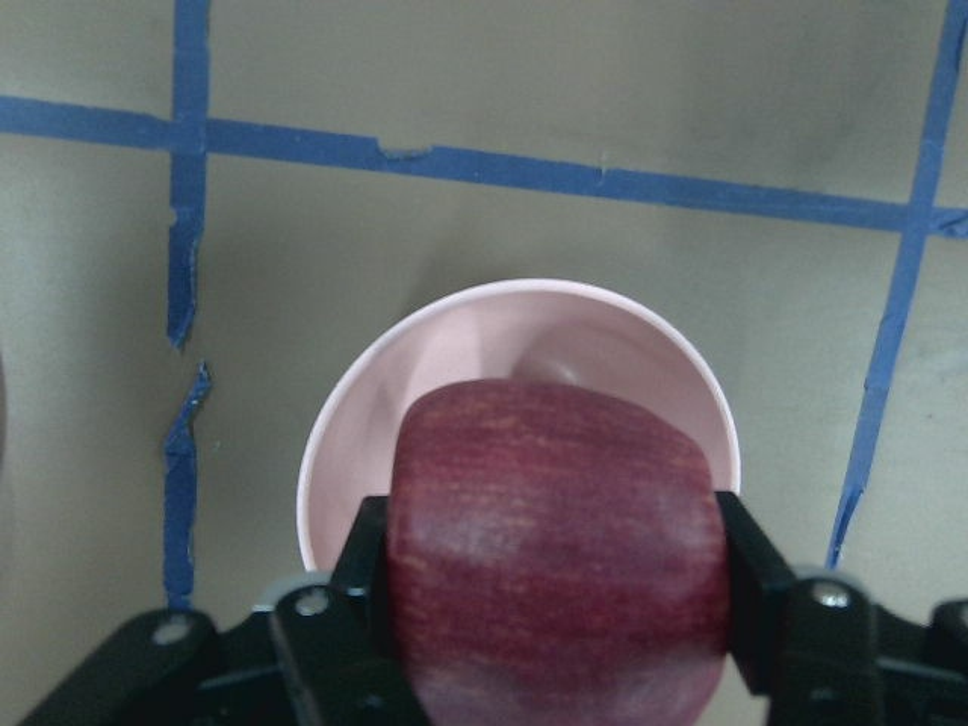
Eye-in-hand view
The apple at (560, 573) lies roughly 37 mm from the fingertips.
